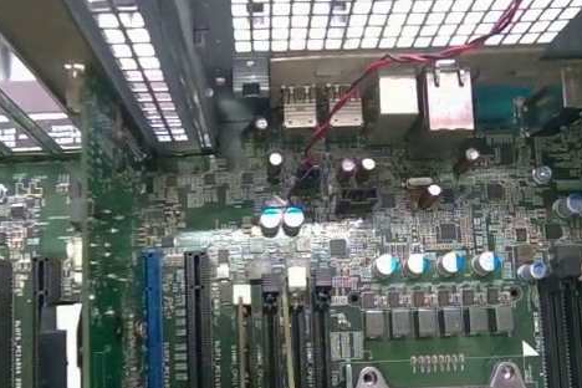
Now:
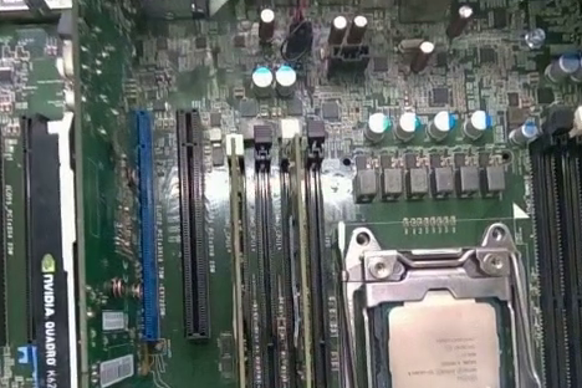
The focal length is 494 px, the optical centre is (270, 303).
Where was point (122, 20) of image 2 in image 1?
[132, 176]
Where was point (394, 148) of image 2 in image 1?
[402, 285]
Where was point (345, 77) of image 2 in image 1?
[352, 214]
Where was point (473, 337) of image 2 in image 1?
out of view
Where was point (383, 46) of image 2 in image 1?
[391, 182]
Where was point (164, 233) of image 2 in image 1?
[171, 370]
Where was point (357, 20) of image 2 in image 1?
[365, 162]
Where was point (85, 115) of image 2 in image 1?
[93, 307]
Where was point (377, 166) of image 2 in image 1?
[385, 303]
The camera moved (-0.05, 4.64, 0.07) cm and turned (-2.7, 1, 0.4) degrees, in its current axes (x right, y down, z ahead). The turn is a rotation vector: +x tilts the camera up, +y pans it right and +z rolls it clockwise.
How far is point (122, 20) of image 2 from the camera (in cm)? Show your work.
In image 1: (132, 176)
Lens distortion: small
With the camera's turn undone = (132, 176) rotated by (2.7, -1, -0.4) degrees = (120, 151)
Shift in y = 151 − 20 = 131 px
Pixels from centre = 151 − 303 = -152 px
Depth = (focal length × move down − pixels from centre × move ahead) / shift = (494 × 4.64 − (-152) × 0.07) / 131 = (2292.16 − (-10.64)) / 131 = 2302.8 / 131 = 17.6 cm
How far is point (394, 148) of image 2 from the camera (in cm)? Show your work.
In image 1: (402, 285)
Lens distortion: small
With the camera's turn undone = (402, 285) rotated by (2.7, -1, -0.4) degrees = (393, 261)
Shift in y = 261 − 148 = 113 px
Pixels from centre = 261 − 303 = -42 px
Depth = (focal length × move down − pixels from centre × move ahead) / shift = (494 × 4.64 − (-42) × 0.07) / 113 = (2292.16 − (-2.94)) / 113 = 2295.1 / 113 = 20.3 cm
